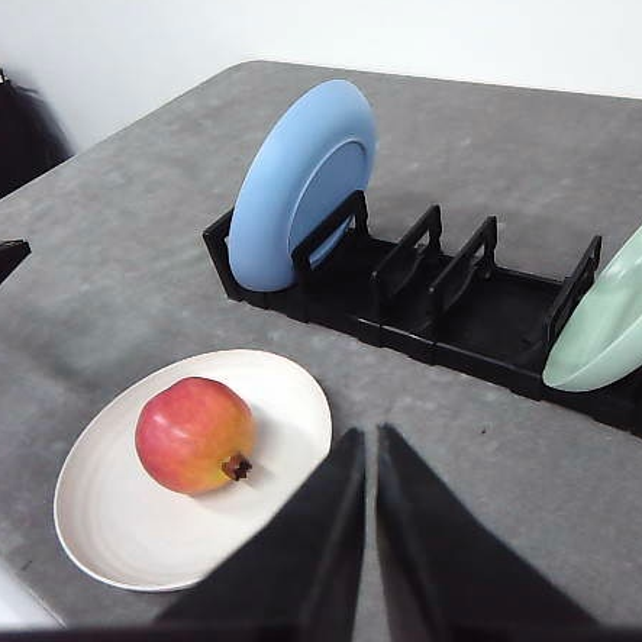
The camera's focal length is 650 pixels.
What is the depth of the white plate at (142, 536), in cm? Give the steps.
True size ≈ 20.0 cm
Edges: (81, 568), (288, 361)
Apparent size = √((288 − 81)² + (568 − 361)²) = 293 px
Depth = focal length × true size / apparent size = 650 × 20.0 / 293 = 44.4 cm
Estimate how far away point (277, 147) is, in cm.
48.1
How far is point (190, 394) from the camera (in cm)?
44.6
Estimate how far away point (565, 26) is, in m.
0.803
